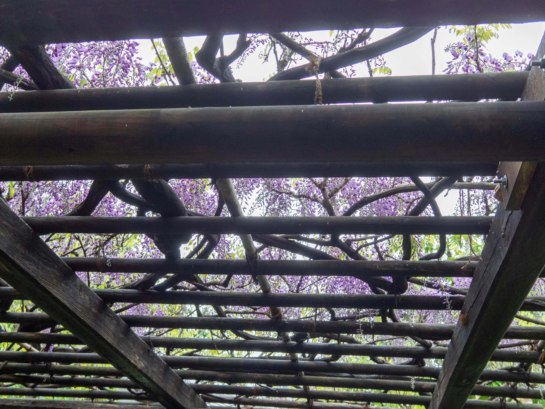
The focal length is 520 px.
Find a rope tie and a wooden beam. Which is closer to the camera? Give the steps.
Rope tie: pixel (314, 71), depth ≈ 192.5 cm
Wooden beam: pixel (263, 226), depth ≈ 253.8 cm
Depths: 192.5 < 253.8
Closer to the camera: rope tie
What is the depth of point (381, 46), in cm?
190.4
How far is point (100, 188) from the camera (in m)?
2.59
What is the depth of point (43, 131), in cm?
174.0
